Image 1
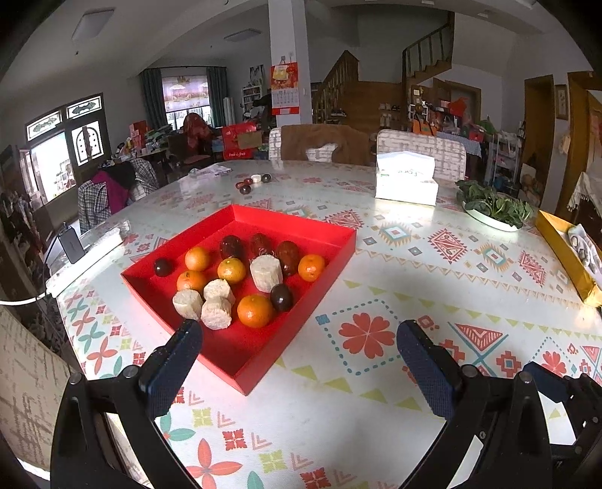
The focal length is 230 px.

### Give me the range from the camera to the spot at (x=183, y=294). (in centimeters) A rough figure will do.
Approximately 21 centimeters

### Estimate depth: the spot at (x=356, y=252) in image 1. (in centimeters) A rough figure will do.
Approximately 31 centimeters

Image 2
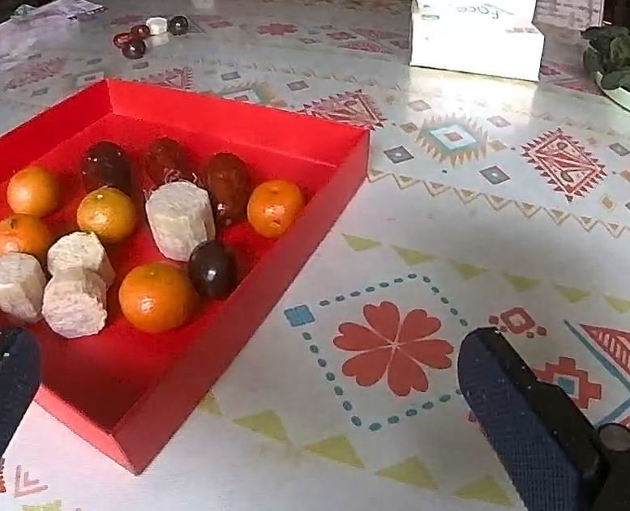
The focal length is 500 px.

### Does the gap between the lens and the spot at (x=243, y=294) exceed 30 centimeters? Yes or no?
No

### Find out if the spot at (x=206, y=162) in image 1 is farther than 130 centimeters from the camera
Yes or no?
Yes

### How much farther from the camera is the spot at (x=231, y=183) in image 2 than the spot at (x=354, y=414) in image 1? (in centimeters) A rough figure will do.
13 centimeters

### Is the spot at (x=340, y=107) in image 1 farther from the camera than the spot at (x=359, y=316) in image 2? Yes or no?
Yes

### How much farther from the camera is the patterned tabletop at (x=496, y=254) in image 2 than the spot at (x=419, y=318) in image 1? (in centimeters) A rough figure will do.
6 centimeters

